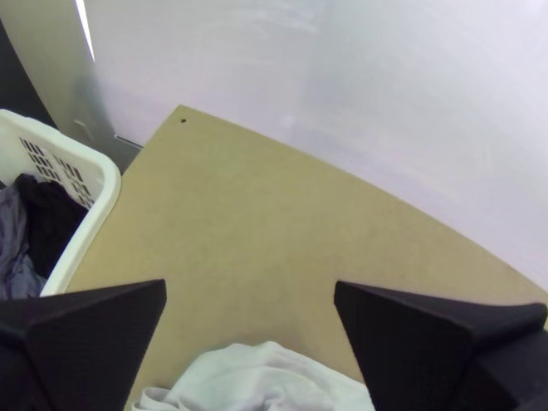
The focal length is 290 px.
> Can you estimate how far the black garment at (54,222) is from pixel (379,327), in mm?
around 591 mm
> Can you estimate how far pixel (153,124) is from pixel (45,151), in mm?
around 359 mm
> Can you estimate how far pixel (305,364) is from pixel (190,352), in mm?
around 113 mm
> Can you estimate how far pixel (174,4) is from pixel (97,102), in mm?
around 508 mm
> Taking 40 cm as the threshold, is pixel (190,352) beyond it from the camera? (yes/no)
no
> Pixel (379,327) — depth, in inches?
around 2.9 in
